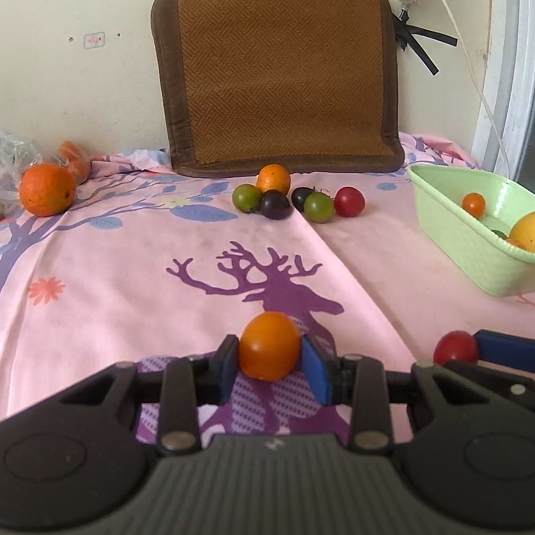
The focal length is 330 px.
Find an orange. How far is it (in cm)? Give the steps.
Location: (270, 341)
Edges: (269, 311), (269, 380)
Apparent size = 380 - 311 = 69 px
Actual size: about 3.3 cm
Depth = focal length * actual size / apparent size = 330 * 3.3 / 69 = 15.8 cm
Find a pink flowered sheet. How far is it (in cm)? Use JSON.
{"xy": [153, 267], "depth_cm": 23.4}
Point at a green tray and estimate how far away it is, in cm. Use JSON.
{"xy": [501, 268], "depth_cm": 19.7}
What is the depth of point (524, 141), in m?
0.48
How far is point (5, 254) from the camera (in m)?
0.23
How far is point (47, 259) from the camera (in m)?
0.23
